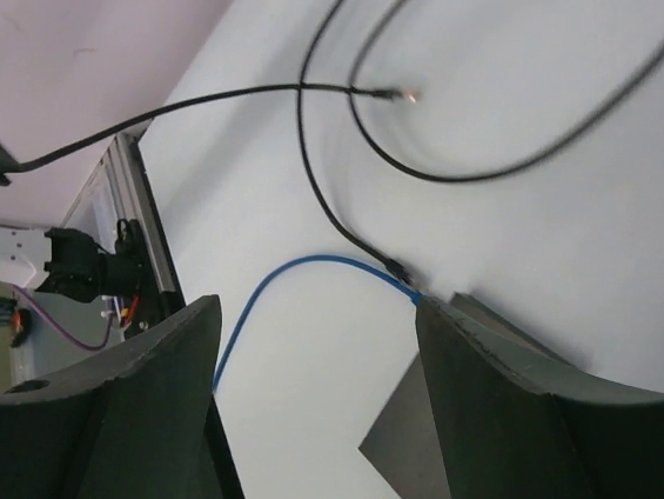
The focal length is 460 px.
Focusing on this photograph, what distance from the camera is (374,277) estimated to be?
0.430 m

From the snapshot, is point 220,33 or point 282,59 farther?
point 220,33

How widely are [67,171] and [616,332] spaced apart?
2.943 feet

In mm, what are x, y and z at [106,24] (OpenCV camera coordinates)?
(-346, -345, 684)

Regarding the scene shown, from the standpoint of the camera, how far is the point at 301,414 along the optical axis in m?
0.457

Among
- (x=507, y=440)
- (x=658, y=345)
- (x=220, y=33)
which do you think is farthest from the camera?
(x=220, y=33)

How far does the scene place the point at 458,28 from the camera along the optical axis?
1.373 ft

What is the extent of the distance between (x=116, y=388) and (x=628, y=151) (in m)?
0.356

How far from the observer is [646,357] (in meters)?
0.294

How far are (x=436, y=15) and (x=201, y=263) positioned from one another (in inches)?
15.71

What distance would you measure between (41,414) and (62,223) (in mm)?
1008

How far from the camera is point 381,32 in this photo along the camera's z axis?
1.558ft

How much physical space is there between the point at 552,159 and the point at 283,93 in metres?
0.328

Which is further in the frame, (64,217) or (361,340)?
(64,217)

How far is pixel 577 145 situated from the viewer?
1.118 feet

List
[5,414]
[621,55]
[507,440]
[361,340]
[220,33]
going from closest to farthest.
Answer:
[5,414] < [507,440] < [621,55] < [361,340] < [220,33]

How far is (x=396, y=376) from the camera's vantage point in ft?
1.312

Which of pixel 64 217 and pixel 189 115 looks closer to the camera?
pixel 189 115

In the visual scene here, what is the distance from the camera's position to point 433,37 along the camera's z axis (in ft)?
1.425

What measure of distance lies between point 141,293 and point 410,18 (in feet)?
1.633

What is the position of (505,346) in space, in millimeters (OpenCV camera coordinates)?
(35, 20, 94)

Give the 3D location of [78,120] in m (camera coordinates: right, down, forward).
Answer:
(-0.447, -0.226, 0.789)

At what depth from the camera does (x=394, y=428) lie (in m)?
0.372
